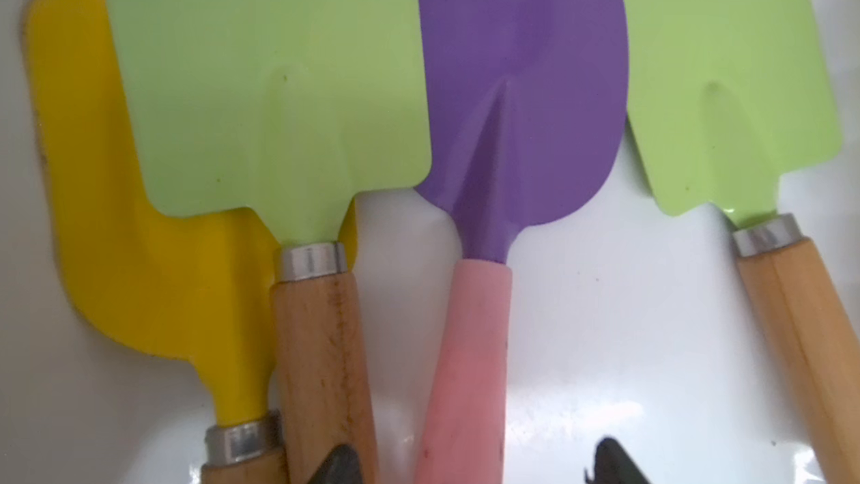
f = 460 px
1. How far ahead of the fingertips is the pink handle seen at (470, 385), measured along the gripper's pointing direction?
2.4 centimetres
2. how far ahead of the gripper tips is the wooden handle seen at (328, 371) along its axis
2.2 centimetres
3. In image terms, is the wooden handle seen at (328, 371) left of the end effector?
Yes
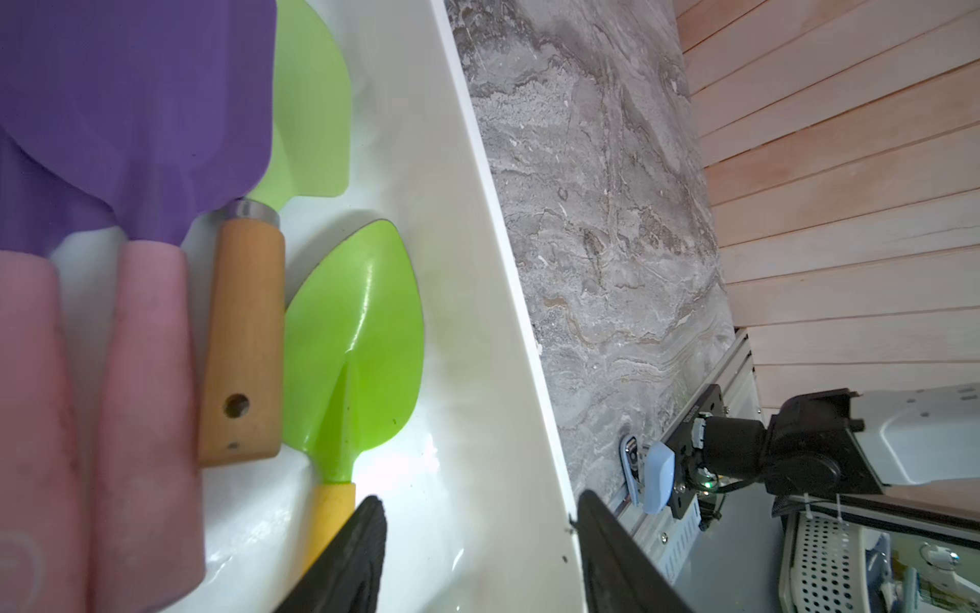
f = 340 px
4. How far ahead of the fingertips is the wooden handle seen at (245, 346), measured along the gripper's pointing direction?
3.4 centimetres
5. how far ahead of the gripper tips is the storage box seen at (503, 266) along its axis
6.8 centimetres
6. In image terms, is the green shovel seen at (360, 338) left of the end effector?
Yes
